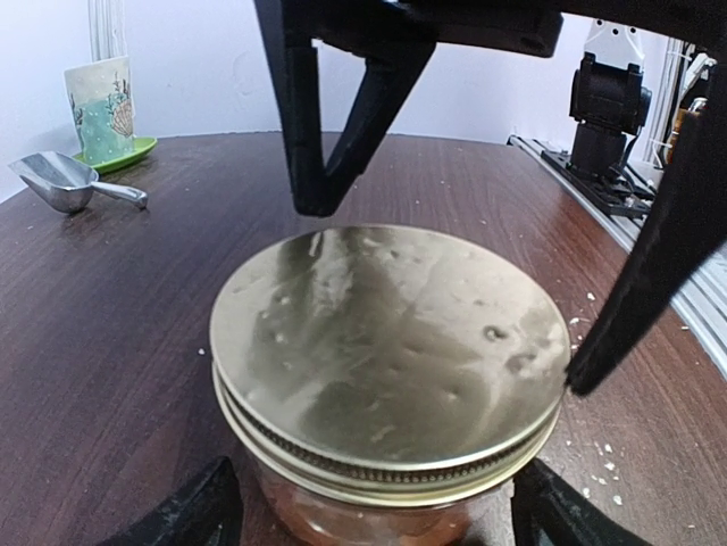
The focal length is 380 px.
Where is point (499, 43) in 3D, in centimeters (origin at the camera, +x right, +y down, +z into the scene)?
(3.9, -7.5, 9.9)

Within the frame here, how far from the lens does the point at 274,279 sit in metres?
0.089

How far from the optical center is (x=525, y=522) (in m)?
0.078

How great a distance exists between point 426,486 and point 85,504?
12.3 centimetres

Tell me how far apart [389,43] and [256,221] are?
0.187m

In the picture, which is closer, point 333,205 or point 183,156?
point 333,205

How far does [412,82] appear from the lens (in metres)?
0.128

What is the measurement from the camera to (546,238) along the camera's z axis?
27.0cm

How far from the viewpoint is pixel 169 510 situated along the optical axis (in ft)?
0.198

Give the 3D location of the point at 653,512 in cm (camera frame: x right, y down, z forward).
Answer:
(10.2, 8.3, 9.6)

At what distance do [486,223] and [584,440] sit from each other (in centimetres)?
19.1

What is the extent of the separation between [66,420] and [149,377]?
0.044 m

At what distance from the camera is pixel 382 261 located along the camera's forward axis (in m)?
0.098

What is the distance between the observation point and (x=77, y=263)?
218 millimetres

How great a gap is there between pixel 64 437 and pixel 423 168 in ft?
1.246

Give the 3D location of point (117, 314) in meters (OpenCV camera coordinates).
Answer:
(-0.140, 0.017, 0.177)

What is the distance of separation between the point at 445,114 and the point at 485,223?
1.131 ft

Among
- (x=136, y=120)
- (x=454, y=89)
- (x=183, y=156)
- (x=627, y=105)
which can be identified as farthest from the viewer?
(x=136, y=120)

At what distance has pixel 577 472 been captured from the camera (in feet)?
0.376

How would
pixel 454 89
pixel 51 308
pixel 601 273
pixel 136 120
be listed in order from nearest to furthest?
pixel 51 308 → pixel 601 273 → pixel 454 89 → pixel 136 120

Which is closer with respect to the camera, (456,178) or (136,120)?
(456,178)

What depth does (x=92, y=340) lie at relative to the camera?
158 millimetres
